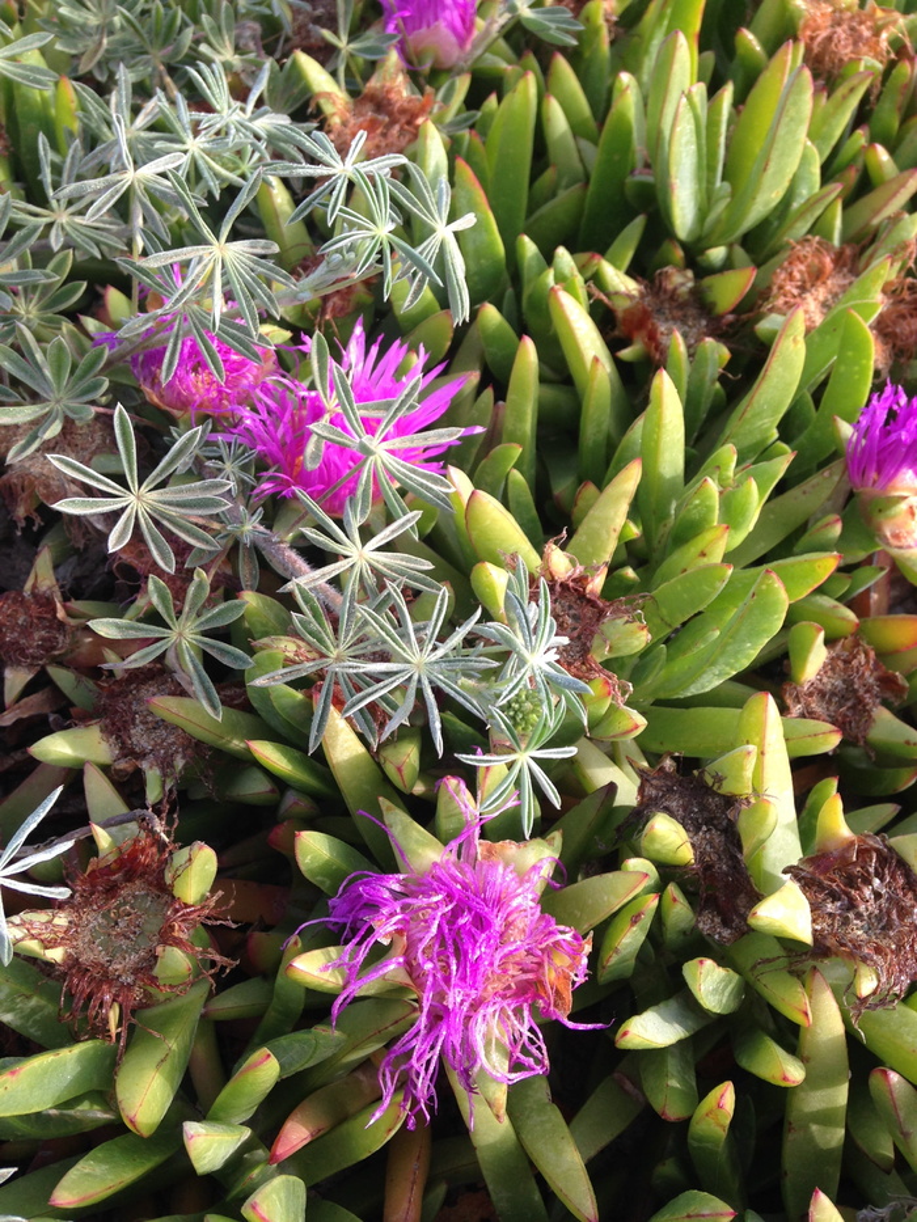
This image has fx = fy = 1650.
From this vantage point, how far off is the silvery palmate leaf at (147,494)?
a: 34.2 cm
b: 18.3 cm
a
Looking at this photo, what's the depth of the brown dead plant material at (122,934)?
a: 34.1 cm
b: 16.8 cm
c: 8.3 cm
a
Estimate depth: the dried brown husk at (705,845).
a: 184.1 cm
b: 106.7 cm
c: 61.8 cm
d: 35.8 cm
d
